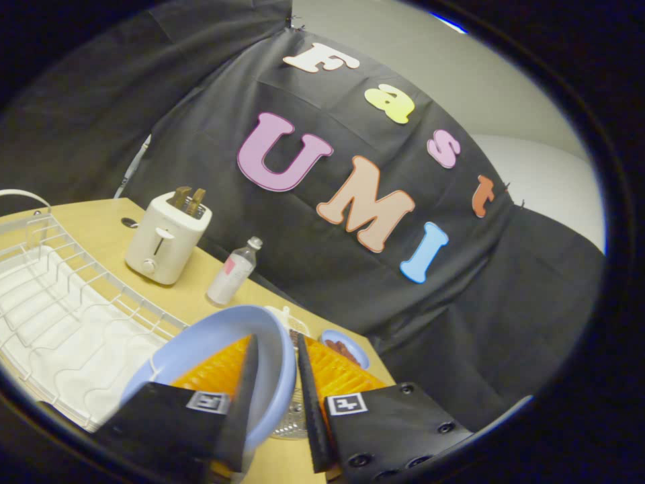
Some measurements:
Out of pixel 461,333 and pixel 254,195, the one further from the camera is pixel 461,333.
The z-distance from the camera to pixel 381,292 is 920 mm.
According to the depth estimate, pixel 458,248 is 970 mm from the camera.
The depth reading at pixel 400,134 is 812 mm.
